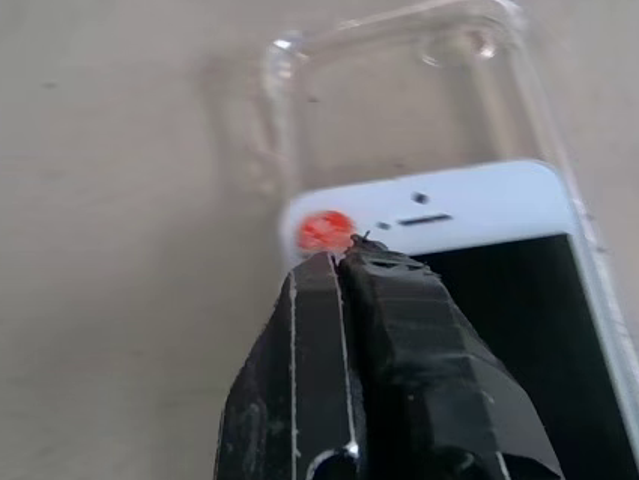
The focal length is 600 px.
(1) Which has the larger depth value, the point at (102,21) or the white smartphone at (486,209)?
Solution: The point at (102,21)
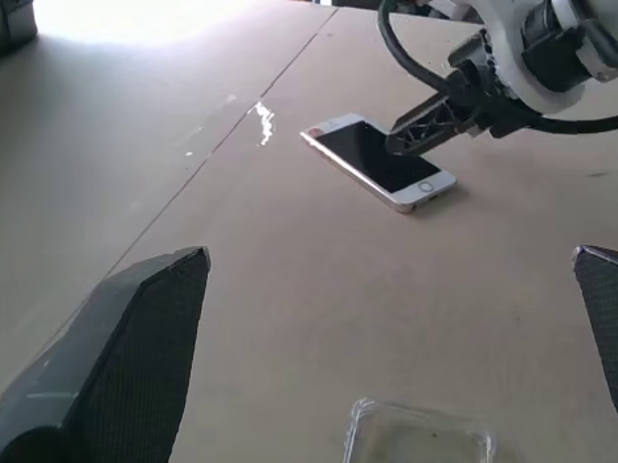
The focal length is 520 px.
(2) Which has the larger depth value, the point at (73,11) or the phone at (377,160)?
Solution: The point at (73,11)
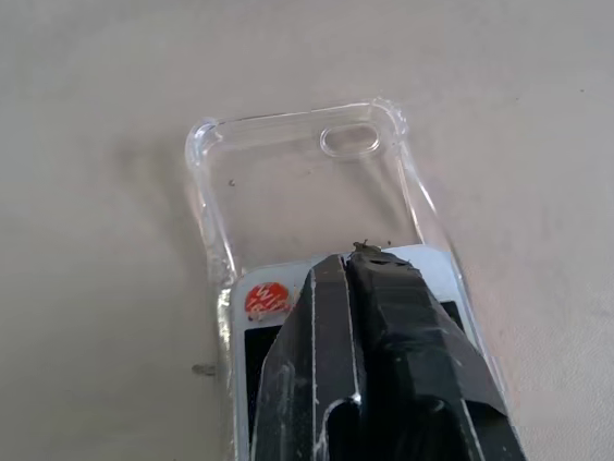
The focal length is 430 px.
(3) Which has the larger depth value, the point at (131,19) or the white smartphone at (289,278)?
Solution: The point at (131,19)
